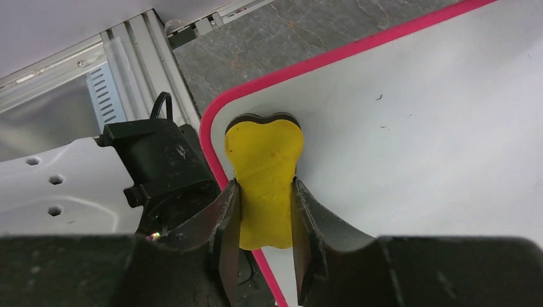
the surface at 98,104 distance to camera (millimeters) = 382
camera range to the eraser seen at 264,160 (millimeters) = 134
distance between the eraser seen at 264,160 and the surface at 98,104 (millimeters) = 349
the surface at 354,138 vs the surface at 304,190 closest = surface at 304,190
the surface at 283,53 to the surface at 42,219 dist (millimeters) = 320
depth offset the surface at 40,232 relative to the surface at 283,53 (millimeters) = -239
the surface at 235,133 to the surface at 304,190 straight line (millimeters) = 42
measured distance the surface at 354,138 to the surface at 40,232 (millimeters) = 166
